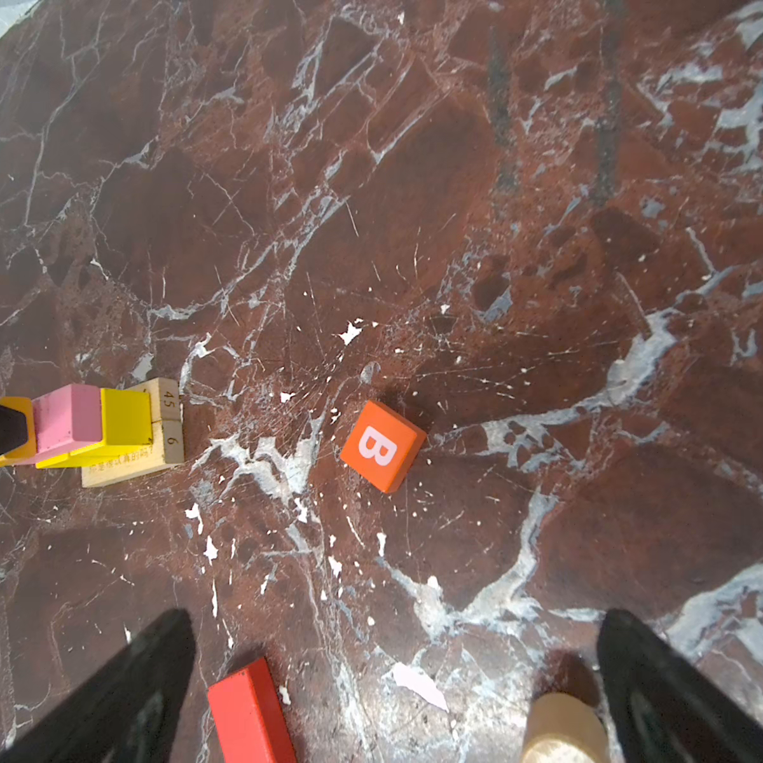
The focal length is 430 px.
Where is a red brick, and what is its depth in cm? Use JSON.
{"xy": [248, 717], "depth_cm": 20.9}
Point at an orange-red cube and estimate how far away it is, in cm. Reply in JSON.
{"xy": [381, 446], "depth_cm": 19.7}
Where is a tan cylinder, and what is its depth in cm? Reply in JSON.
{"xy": [563, 733], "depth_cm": 14.7}
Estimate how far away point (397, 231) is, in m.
0.22
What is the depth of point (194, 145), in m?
0.29
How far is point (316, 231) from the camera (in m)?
0.24
